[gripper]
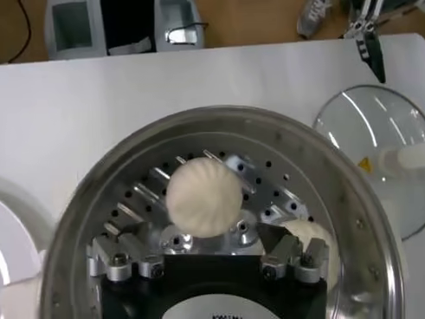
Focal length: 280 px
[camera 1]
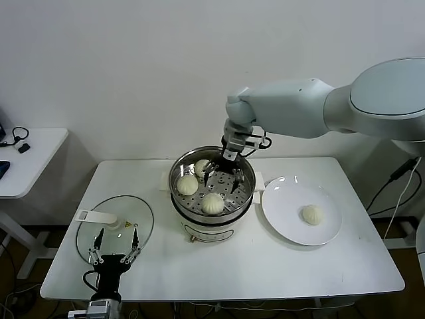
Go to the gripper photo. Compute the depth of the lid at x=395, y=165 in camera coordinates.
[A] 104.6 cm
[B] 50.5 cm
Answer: [B] 50.5 cm
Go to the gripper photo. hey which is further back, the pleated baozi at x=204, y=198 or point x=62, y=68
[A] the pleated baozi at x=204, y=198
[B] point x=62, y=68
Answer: [B] point x=62, y=68
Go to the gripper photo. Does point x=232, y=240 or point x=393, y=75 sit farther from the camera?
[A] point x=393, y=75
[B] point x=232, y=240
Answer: [A] point x=393, y=75
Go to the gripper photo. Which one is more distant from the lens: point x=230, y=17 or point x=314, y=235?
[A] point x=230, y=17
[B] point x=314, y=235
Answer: [A] point x=230, y=17
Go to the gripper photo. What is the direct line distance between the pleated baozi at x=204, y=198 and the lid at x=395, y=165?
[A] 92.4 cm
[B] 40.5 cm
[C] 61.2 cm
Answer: [B] 40.5 cm
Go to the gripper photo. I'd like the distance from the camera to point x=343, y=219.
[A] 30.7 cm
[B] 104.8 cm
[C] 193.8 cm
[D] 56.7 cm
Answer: [A] 30.7 cm
